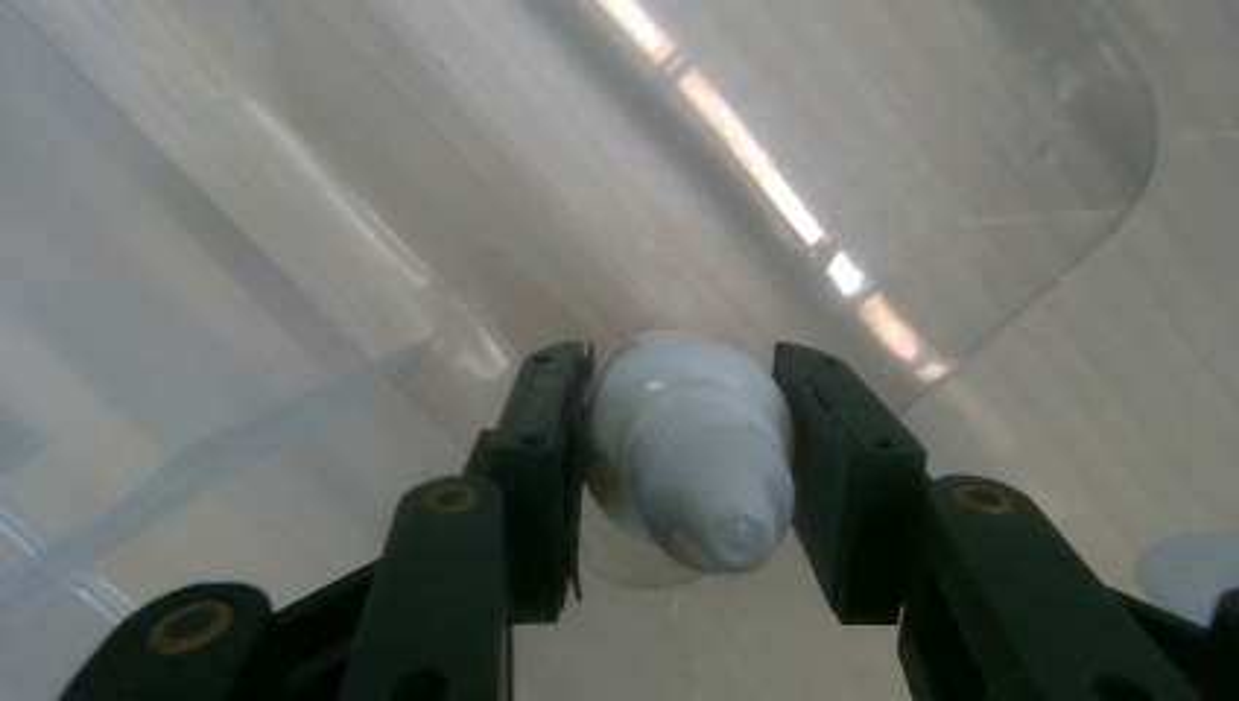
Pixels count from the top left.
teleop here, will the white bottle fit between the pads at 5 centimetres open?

Yes

